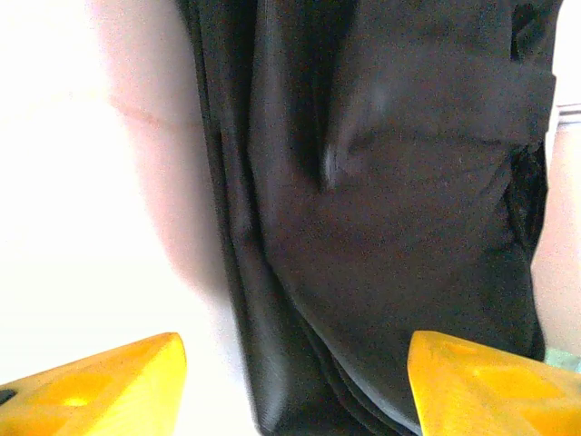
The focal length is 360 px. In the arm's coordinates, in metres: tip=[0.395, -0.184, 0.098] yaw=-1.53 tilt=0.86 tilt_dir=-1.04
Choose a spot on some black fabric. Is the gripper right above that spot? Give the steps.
Black fabric: pixel (361, 259)
Spot straight below the gripper: (162, 291)
Offset right in the picture ≈ 0.104 m
Offset up in the picture ≈ 0.002 m
Picture right, in the arm's axes = (cos(yaw), sin(yaw)) = (cos(-1.53), sin(-1.53)) = (0.041, -0.999)
Picture up, in the arm's axes = (-sin(yaw), cos(yaw)) = (0.999, 0.041)
Move = offset right × picture right + offset up × picture up = 0.104 × (0.041, -0.999) + 0.002 × (0.999, 0.041) = (0.006, -0.104) m
New position = tip + move = (0.395, -0.184) + (0.006, -0.104) = (0.401, -0.288) m
Length of the move = √(0.006² + (-0.104)²) = 0.104 m
Lined up (within 0.02 m)? 0.104 ≥ 0.02, so no
